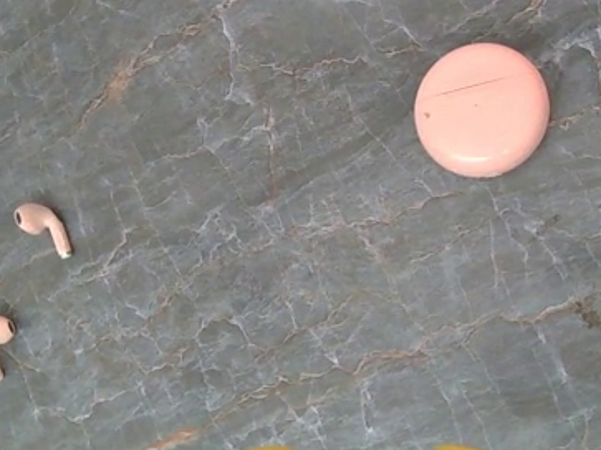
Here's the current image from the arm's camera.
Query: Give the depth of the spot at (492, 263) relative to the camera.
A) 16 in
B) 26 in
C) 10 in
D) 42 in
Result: C
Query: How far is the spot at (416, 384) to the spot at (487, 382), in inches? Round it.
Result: 1 in
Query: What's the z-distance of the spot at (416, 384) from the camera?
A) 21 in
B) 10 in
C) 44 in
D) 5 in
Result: B
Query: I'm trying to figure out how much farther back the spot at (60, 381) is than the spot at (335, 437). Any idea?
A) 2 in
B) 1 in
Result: A
